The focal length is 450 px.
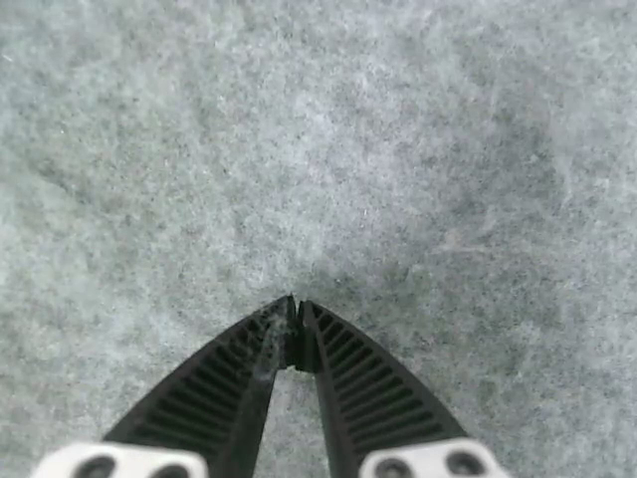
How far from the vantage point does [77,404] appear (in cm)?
13.5

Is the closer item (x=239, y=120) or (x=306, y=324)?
(x=306, y=324)

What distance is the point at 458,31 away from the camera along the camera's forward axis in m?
0.16

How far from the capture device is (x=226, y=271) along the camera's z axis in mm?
144

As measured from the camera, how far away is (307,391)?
5.69 inches

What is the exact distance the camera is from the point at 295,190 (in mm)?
150

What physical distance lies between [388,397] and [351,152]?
0.09 m

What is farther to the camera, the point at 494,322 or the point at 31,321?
the point at 494,322

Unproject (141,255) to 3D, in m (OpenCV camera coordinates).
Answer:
(-0.058, 0.005, 0.140)

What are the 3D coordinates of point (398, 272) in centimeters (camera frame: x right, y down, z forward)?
(2.4, 1.1, 15.2)

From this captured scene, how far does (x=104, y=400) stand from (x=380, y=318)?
0.293ft

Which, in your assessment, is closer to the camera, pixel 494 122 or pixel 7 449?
pixel 7 449

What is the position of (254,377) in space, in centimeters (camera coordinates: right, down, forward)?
(-1.6, 3.0, 9.6)

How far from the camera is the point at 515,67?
0.16m

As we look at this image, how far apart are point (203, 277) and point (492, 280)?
0.321ft

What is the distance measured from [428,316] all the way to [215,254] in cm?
7.4

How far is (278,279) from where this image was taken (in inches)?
5.78

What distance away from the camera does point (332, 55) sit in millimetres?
154

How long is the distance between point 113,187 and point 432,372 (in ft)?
0.39

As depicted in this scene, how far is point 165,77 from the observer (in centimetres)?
14.5

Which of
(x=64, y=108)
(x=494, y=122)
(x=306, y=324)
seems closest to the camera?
(x=306, y=324)

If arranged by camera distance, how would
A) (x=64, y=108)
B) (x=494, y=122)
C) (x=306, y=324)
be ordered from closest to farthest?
(x=306, y=324), (x=64, y=108), (x=494, y=122)

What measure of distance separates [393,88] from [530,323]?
0.312 feet
